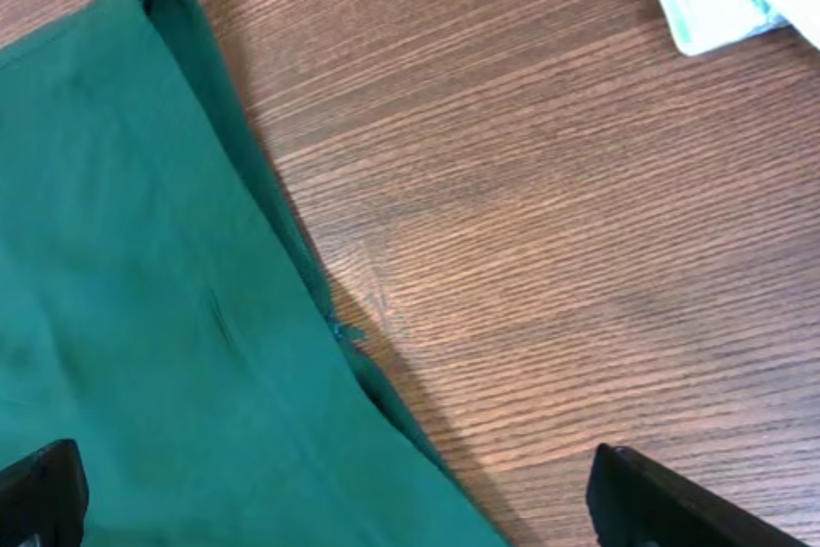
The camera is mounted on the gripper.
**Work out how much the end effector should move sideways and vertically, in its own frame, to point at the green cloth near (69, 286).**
13.8 centimetres to the left, 4.9 centimetres down.

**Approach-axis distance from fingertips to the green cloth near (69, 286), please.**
Around 16.8 centimetres.

